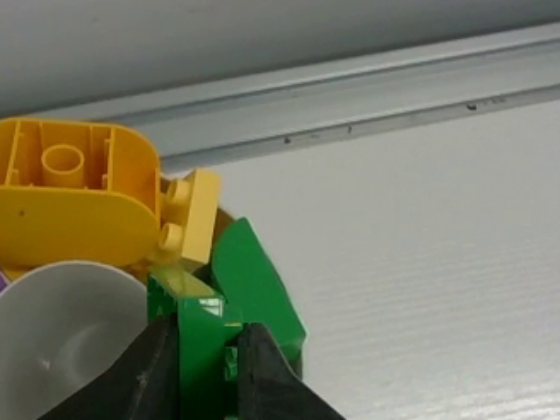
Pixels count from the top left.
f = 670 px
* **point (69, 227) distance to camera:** 203 mm.
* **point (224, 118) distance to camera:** 377 mm.
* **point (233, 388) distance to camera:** 130 mm.
